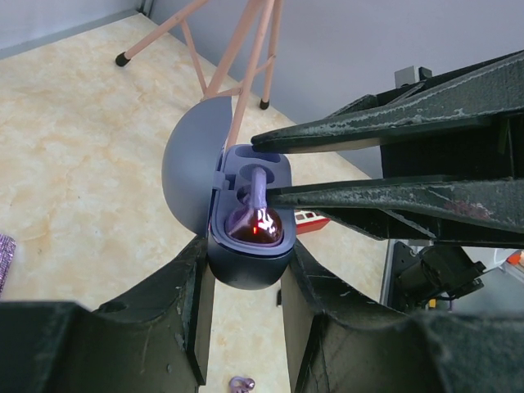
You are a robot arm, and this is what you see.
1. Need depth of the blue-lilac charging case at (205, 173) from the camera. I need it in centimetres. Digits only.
10.8
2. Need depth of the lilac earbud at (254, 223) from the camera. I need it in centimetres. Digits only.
10.6
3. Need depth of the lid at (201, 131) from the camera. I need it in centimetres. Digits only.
11.4
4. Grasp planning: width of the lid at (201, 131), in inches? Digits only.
0.7
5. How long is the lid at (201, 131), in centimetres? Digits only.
4.2
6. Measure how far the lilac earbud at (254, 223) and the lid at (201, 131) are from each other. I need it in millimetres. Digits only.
34
